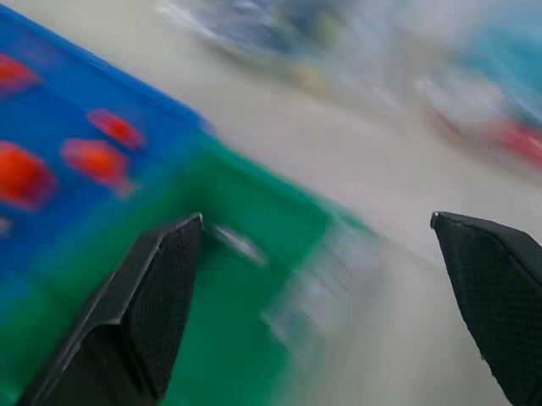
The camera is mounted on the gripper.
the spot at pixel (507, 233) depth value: 3 in
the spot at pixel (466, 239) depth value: 3 in
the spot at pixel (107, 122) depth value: 11 in
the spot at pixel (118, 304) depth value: 2 in
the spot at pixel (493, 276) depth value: 3 in
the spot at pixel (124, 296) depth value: 2 in
